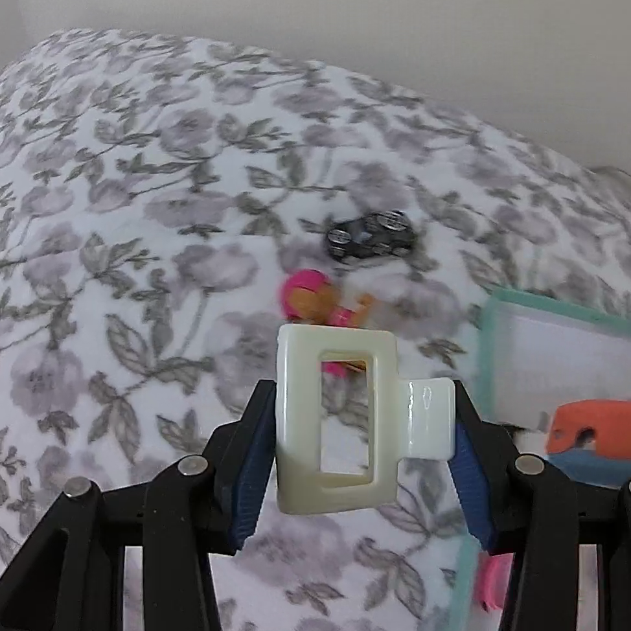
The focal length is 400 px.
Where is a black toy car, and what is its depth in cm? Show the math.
Position in the image: (377, 233)
Edge pixels: (324, 240), (413, 231)
Apparent span = sqrt((413 - 324)^2 + (240 - 231)^2) = 89 px
Actual span ≈ 7.0 cm
Distance = focal length * actual span / apparent span = 400 * 7.0 / 89 = 31.5 cm
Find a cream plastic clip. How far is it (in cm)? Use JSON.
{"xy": [409, 414], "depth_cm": 11.0}
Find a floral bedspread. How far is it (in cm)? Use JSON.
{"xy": [60, 286], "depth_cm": 26.0}
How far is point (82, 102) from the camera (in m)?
0.375
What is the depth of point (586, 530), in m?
0.062
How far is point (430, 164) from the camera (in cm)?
38.4
